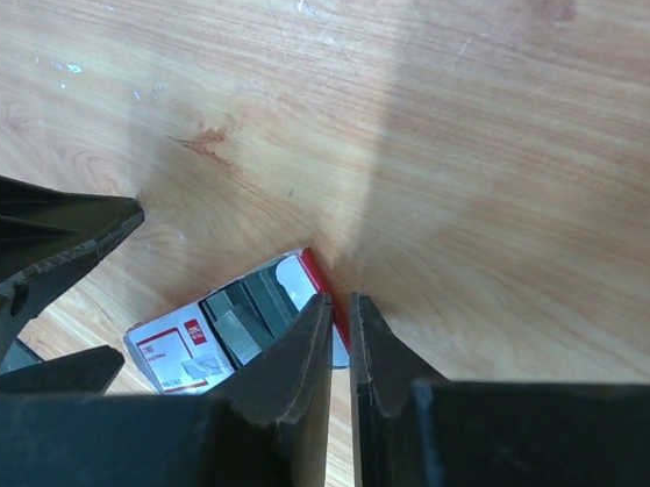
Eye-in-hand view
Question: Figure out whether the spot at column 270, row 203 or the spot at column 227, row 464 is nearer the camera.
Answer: the spot at column 227, row 464

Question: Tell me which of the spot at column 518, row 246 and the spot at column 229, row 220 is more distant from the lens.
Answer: the spot at column 229, row 220

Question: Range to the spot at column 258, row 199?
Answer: 16.4 cm

